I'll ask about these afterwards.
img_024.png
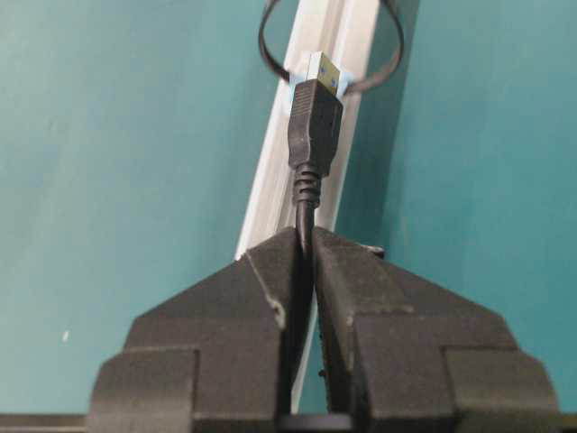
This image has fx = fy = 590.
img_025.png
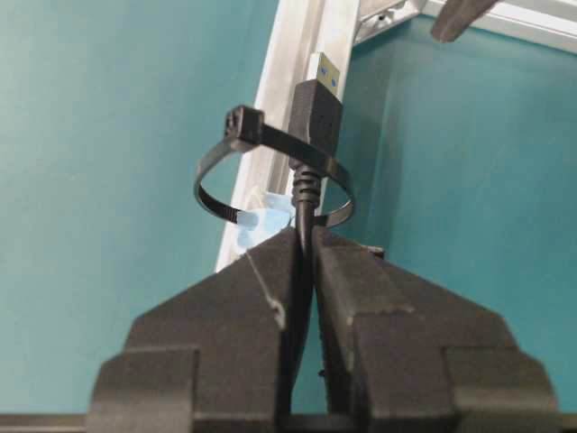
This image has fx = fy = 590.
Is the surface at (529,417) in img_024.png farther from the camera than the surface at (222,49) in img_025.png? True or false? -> False
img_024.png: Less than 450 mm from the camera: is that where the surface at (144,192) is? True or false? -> True
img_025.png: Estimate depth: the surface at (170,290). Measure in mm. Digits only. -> 206
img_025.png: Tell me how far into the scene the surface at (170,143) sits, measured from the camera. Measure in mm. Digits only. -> 225
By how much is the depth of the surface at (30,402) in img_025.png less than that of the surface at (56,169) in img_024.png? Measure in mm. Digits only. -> 29
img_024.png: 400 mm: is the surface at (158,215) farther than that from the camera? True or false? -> False
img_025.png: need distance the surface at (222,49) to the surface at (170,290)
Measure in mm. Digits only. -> 103
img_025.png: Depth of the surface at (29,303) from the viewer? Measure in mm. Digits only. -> 198
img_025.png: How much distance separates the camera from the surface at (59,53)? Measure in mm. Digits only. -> 232
